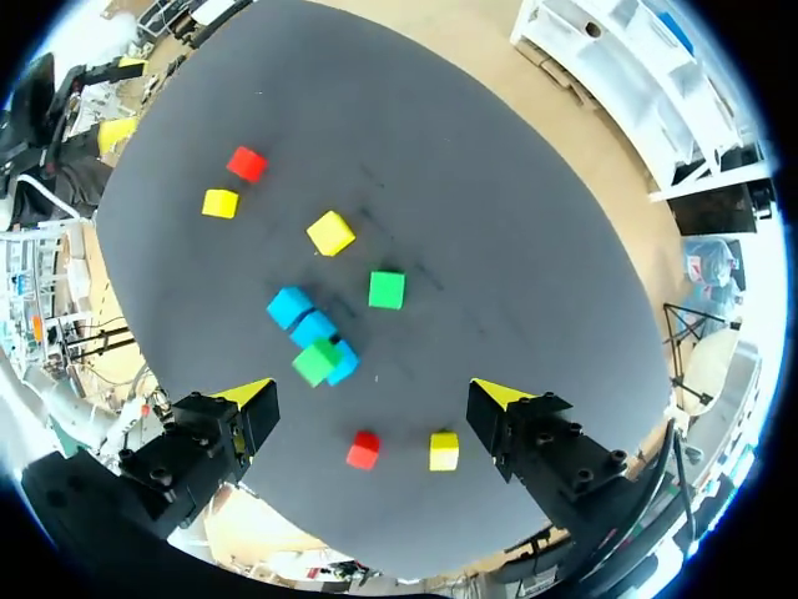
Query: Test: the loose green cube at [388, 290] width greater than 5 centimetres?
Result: No.
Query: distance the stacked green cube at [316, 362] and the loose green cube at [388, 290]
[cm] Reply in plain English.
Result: Approximately 9 centimetres.
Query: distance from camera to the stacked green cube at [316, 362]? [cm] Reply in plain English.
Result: Its depth is about 22 centimetres.
